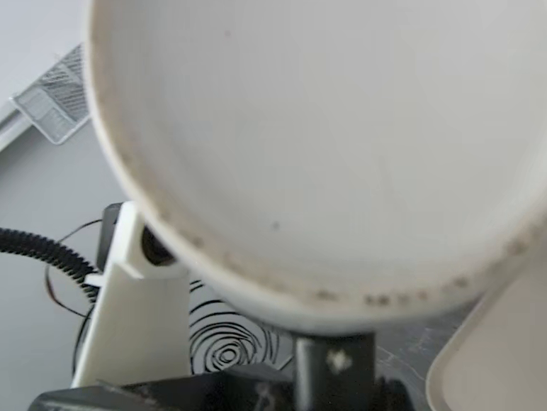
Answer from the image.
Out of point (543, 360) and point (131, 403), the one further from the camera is point (543, 360).
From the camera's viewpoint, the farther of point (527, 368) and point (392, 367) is point (392, 367).
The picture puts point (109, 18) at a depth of 3 inches.
